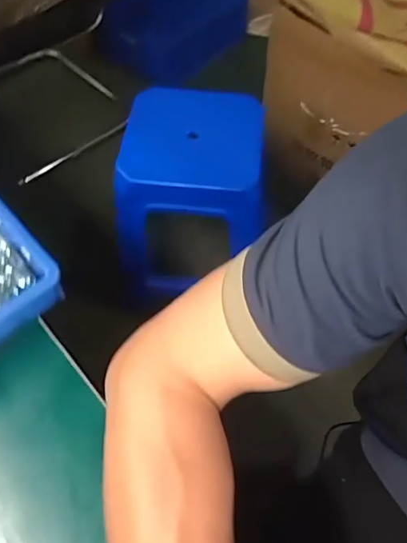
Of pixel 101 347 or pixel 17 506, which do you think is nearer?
pixel 17 506

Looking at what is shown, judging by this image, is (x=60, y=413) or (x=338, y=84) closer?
(x=60, y=413)

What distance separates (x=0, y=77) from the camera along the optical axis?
1375mm

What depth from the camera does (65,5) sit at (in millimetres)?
1329

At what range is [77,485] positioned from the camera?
451 mm

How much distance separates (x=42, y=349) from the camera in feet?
1.45

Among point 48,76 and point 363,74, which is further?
point 48,76

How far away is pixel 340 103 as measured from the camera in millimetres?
1124

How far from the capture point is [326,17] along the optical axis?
1096mm

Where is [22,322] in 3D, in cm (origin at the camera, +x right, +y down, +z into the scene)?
(-15.0, 4.3, 41.7)

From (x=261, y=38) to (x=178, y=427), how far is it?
222.4 centimetres

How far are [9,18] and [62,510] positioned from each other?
119.7 centimetres

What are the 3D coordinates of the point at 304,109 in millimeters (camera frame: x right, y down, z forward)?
(253, -404, 1173)

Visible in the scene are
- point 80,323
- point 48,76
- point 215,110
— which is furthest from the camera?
point 48,76

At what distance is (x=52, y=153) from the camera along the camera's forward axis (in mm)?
1677

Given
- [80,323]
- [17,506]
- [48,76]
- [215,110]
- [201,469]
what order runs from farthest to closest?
[48,76] > [80,323] > [215,110] > [17,506] > [201,469]

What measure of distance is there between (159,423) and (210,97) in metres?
0.85

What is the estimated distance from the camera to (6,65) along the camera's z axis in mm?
1357

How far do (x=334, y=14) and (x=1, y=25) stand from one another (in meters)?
0.82

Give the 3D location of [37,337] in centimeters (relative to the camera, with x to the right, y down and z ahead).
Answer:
(-14.4, 5.8, 43.5)

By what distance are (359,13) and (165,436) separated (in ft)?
3.77

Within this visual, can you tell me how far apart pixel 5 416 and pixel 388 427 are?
1.222 feet

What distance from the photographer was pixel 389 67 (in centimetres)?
102.8
